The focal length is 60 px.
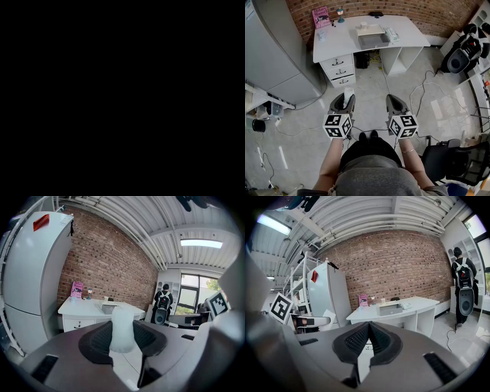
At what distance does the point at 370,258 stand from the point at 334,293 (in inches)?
38.83

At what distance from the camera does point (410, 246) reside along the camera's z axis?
992 millimetres

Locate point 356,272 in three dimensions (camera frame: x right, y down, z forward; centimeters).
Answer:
(-27.2, -46.1, 119.8)

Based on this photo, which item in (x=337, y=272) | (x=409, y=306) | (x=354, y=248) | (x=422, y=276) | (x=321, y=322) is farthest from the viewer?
(x=354, y=248)

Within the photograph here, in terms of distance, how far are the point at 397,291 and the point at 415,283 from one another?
45.9 cm

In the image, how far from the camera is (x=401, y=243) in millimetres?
1019

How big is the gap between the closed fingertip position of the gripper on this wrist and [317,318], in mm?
152

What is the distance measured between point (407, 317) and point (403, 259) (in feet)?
3.758

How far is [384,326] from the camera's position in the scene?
0.274 feet

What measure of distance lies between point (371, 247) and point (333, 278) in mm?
1091

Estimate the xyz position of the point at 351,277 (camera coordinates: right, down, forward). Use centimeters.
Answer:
(-39.4, -35.9, 122.0)

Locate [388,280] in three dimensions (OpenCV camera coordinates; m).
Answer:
(0.379, -0.251, 1.123)

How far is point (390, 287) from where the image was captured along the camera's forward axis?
1.122m

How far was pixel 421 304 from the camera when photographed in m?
0.583

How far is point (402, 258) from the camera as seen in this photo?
3.442ft

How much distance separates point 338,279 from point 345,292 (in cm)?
29.4

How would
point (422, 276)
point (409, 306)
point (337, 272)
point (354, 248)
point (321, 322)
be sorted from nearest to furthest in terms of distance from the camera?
1. point (321, 322)
2. point (409, 306)
3. point (337, 272)
4. point (422, 276)
5. point (354, 248)

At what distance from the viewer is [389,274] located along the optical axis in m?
1.113

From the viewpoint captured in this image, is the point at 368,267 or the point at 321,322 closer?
the point at 321,322

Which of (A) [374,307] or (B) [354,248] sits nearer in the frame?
(A) [374,307]

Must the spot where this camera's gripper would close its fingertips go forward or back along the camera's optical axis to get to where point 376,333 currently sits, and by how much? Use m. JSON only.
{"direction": "back", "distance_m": 0.028}

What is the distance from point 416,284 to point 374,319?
1.178 m

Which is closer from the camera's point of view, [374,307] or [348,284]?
[374,307]

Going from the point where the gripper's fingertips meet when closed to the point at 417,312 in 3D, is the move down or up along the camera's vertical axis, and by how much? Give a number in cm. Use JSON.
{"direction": "down", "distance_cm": 15.6}

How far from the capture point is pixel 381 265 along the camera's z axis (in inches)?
44.13

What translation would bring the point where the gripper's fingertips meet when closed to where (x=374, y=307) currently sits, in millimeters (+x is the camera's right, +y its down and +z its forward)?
(104, 179, 836)

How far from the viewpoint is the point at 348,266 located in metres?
1.215
